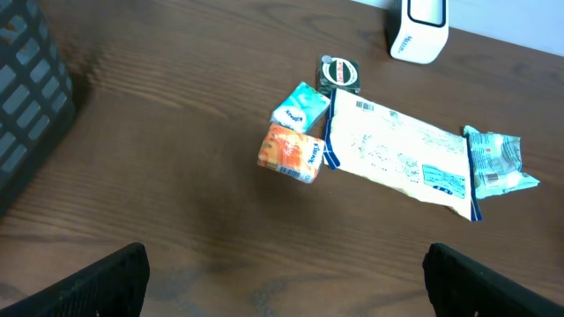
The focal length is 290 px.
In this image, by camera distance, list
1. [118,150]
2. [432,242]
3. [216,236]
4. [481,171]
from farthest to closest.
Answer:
[481,171]
[432,242]
[118,150]
[216,236]

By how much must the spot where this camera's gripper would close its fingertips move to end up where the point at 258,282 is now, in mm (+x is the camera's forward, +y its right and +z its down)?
(205, -26, 96)

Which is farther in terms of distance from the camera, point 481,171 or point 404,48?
point 404,48

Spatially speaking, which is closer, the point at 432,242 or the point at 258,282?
the point at 258,282

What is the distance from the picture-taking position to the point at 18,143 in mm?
258

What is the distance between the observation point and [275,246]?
1.051 feet

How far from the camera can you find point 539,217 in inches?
16.24

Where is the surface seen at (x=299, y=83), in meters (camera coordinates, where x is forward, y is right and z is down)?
(0.440, 0.023, -0.116)

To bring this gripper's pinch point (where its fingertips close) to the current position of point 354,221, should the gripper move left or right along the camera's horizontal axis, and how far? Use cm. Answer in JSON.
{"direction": "right", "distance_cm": 8.8}

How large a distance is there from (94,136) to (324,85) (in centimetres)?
30.5

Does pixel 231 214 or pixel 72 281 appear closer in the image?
pixel 72 281

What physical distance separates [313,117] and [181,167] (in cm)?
17.7

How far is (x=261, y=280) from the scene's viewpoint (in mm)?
302

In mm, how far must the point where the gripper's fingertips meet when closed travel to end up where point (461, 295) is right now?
52

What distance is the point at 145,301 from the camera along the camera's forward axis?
0.894 ft

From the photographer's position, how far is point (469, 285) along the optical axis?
7.0cm

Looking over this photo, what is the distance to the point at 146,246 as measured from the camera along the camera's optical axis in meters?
0.294

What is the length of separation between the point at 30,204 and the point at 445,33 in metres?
0.616

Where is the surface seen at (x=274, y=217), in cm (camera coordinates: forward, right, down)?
(33.6, -1.2, 6.8)

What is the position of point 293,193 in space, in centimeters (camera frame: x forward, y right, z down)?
(35.5, 1.1, 4.3)

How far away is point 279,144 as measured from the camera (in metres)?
0.348

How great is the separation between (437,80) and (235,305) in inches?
19.18

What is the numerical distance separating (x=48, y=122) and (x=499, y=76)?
2.362 ft

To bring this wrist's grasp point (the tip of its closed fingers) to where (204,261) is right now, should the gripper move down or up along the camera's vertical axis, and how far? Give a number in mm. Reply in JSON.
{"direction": "down", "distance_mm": 75}

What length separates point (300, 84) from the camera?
401 millimetres

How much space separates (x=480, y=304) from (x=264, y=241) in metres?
0.271

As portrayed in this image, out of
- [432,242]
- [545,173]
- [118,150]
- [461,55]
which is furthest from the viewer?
[461,55]
